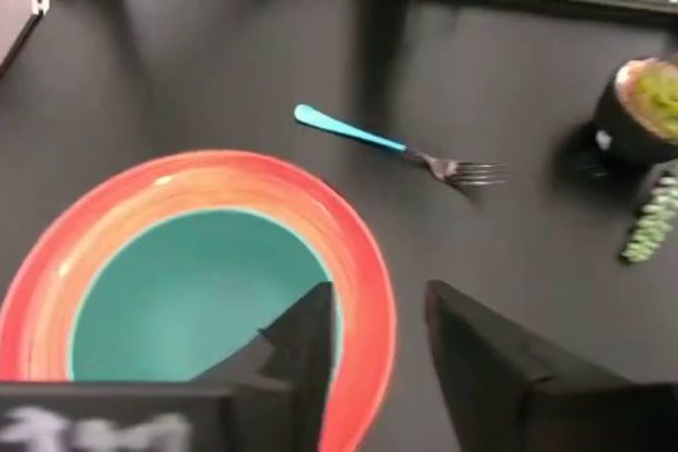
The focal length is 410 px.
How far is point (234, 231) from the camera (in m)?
0.261
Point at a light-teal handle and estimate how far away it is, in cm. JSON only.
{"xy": [308, 114], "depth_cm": 38.2}
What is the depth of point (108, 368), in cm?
22.7
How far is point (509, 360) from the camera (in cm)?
6.3
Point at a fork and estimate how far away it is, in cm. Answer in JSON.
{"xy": [456, 173], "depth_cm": 36.6}
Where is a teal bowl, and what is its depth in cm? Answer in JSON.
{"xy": [196, 284], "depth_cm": 27.0}
